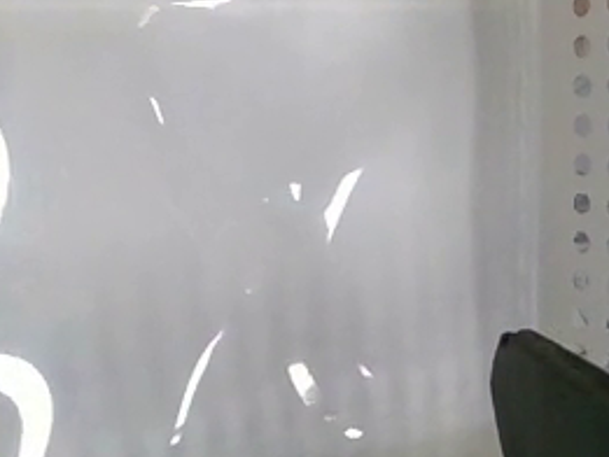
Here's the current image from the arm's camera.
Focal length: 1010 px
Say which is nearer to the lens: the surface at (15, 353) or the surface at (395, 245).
the surface at (15, 353)
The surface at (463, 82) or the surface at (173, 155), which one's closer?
the surface at (173, 155)
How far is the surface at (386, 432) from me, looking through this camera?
37.7 cm
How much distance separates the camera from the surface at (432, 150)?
37.4 cm
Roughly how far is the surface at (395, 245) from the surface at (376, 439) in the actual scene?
7.2 cm
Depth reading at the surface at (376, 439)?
37.5 cm
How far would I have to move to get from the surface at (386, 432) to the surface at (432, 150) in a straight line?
10.6 cm
